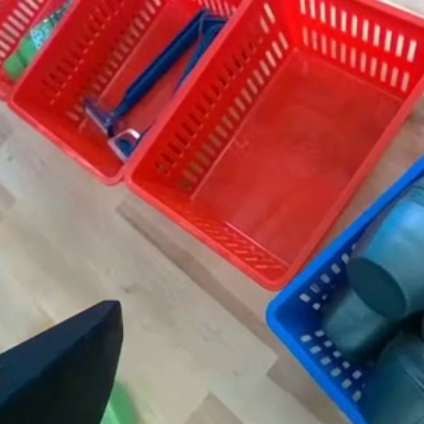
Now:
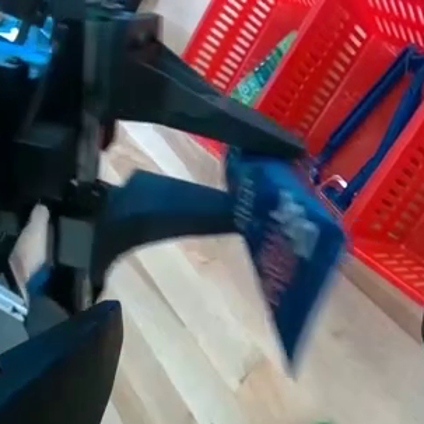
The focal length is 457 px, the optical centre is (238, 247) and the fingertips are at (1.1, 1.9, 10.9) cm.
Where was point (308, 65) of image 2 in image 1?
[103, 14]
